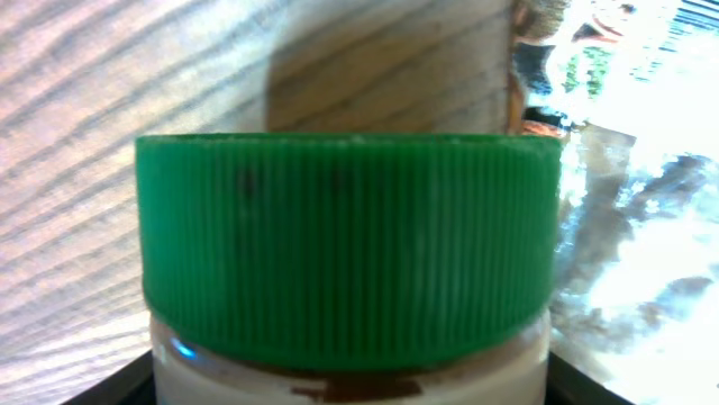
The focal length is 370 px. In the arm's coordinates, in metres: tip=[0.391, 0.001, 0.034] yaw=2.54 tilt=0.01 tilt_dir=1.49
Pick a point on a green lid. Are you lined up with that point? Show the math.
Green lid: at (348, 251)
Spot straight below the gripper: (355, 255)
Error right in the image ≈ -0.001 m
Error up in the image ≈ 0.043 m
Image right, in the arm's axes = (cos(yaw), sin(yaw)) = (cos(2.54), sin(2.54)) = (-0.824, 0.566)
Image up, in the arm's axes = (-sin(yaw), cos(yaw)) = (-0.566, -0.824)
Move = error right × image right + error up × image up = -0.001 × (-0.824, 0.566) + 0.043 × (-0.566, -0.824) = (-0.024, -0.036) m
New position = tip + move = (0.391, 0.001) + (-0.024, -0.036) = (0.367, -0.035) m
Distance to move = √((-0.024)² + (-0.036)²) = 0.043 m
Lined up (within 0.02 m)? 0.043 ≥ 0.02, so no
